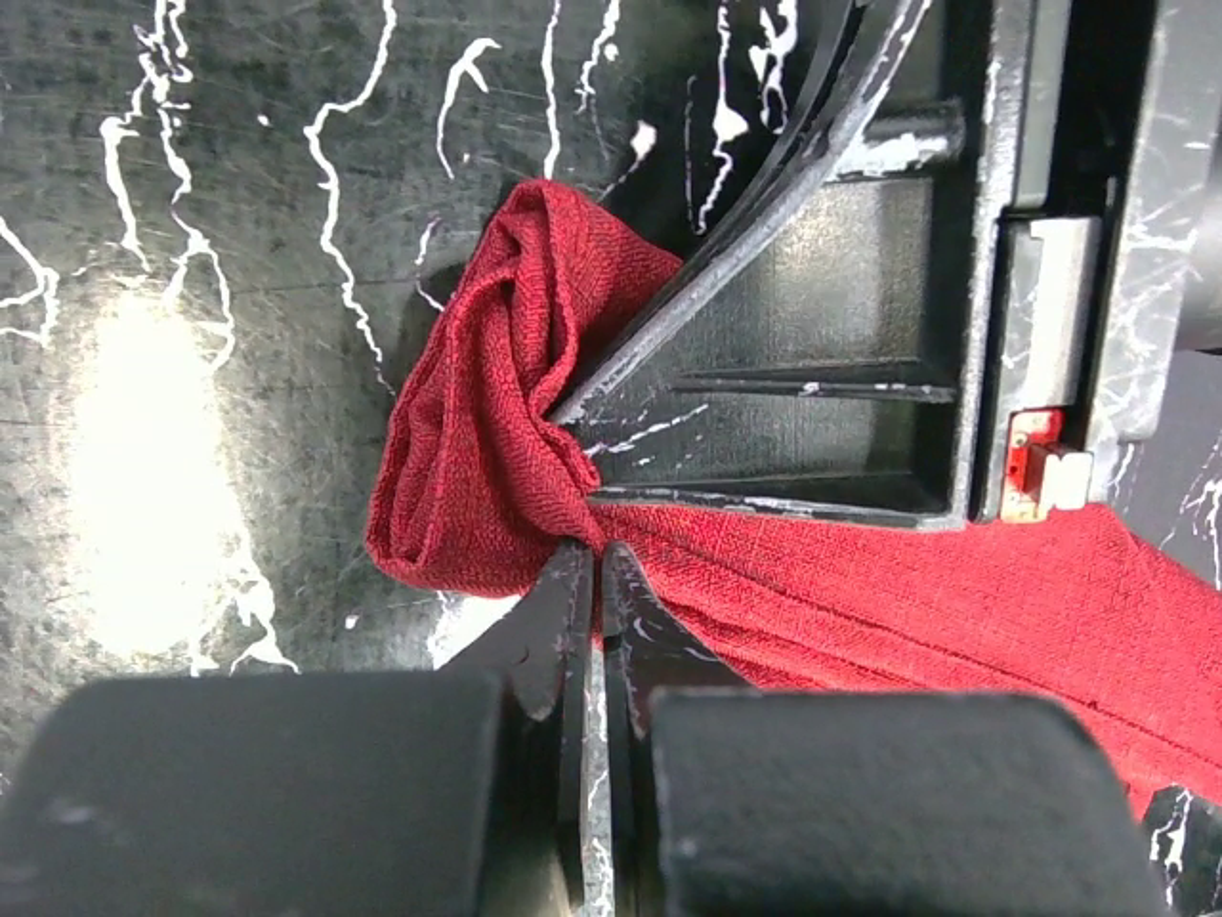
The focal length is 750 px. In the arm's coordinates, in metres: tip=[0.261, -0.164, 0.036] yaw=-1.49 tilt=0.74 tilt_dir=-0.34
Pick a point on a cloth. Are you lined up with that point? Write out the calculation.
Cloth: pixel (1066, 610)
Spot straight below the gripper: (564, 525)
Error right in the image ≈ 0.135 m
Error up in the image ≈ -0.029 m
Image right, in the arm's axes = (cos(yaw), sin(yaw)) = (cos(-1.49), sin(-1.49)) = (0.081, -0.997)
Image up, in the arm's axes = (-sin(yaw), cos(yaw)) = (0.997, 0.081)
Move = error right × image right + error up × image up = 0.135 × (0.081, -0.997) + (-0.029) × (0.997, 0.081) = (-0.018, -0.137) m
Goal = tip + move = (0.261, -0.164) + (-0.018, -0.137) = (0.243, -0.301) m
Distance to move = √((-0.018)² + (-0.137)²) = 0.138 m
Lined up (within 0.02 m)? 0.138 ≥ 0.02, so no
